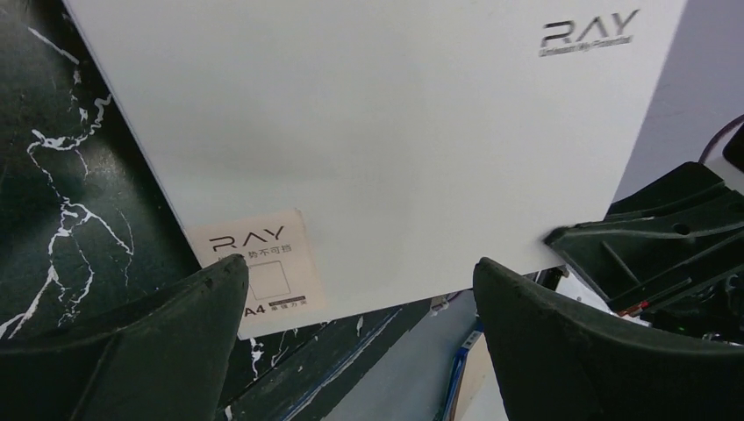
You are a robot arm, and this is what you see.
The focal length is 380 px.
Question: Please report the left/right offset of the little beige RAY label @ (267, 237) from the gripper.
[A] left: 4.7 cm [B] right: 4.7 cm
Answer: A

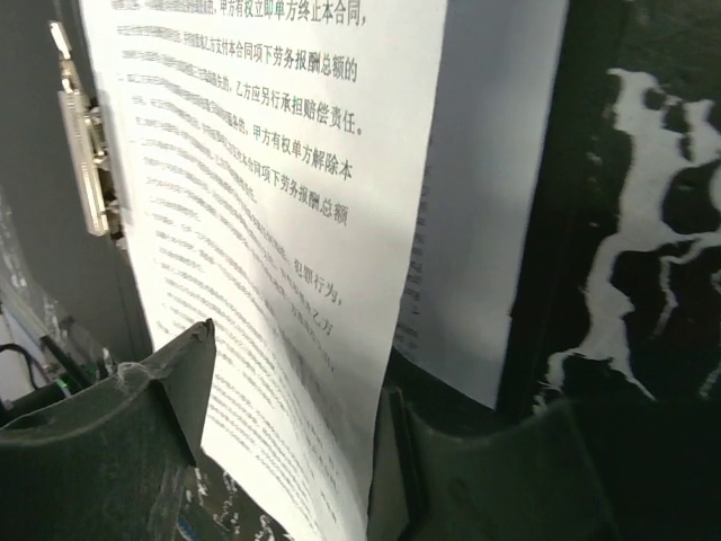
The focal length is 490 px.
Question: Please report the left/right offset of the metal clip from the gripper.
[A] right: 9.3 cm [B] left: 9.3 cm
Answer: B

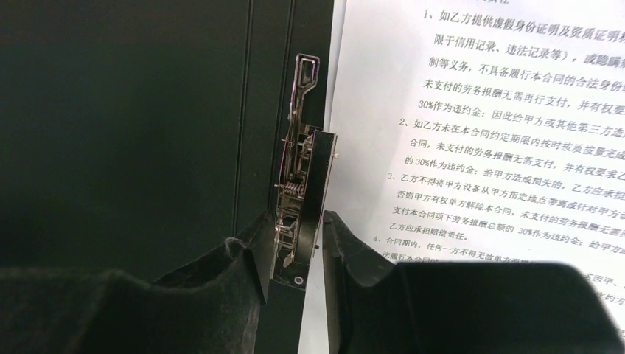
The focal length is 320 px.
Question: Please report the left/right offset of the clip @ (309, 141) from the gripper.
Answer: right: 0.6 cm

